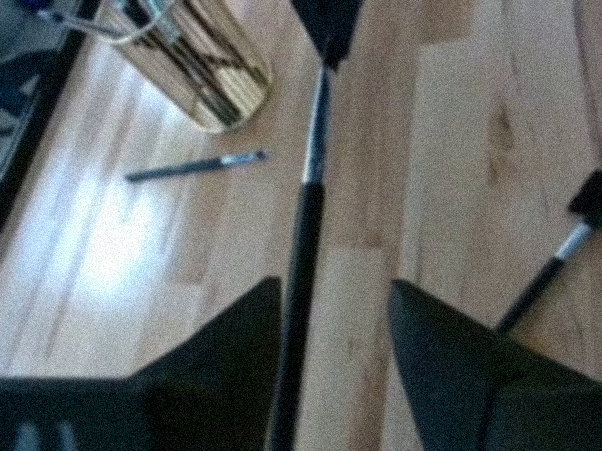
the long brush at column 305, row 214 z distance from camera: 12.3 centimeters
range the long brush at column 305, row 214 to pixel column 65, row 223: 33.4 centimeters
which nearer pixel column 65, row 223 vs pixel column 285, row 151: pixel column 285, row 151
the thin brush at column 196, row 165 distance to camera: 32.2 centimeters
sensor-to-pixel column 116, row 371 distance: 28.4 centimeters
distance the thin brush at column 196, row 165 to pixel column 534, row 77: 23.8 centimeters
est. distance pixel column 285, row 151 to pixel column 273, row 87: 6.6 centimeters
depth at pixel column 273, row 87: 32.2 centimeters
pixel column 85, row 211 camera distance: 37.0 centimeters
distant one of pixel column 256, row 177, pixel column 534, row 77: pixel column 256, row 177
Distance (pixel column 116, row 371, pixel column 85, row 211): 15.8 centimeters
